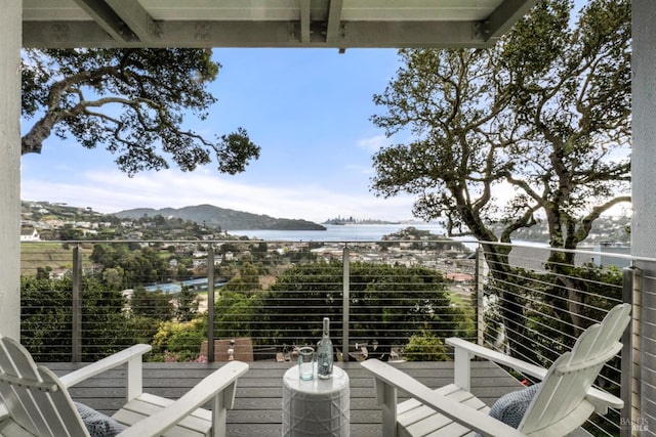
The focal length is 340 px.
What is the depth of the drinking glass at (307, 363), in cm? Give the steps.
Endpoints: (306, 346), (306, 381)
Actual size ~ 18.7 cm
Size in pixels = 381 - 346 = 35 px
Depth = focal length * actual size / size in pixels = 340 * 18.7 / 35 = 181.7 cm
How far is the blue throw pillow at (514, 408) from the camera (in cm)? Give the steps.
Endpoints: (539, 383), (514, 428)
Actual size ~ 22.7 cm
Size in pixels = sqrt((539 - 514)**2 + (428 - 383)**2) = 51 px
Depth = focal length * actual size / size in pixels = 340 * 22.7 / 51 = 151.3 cm
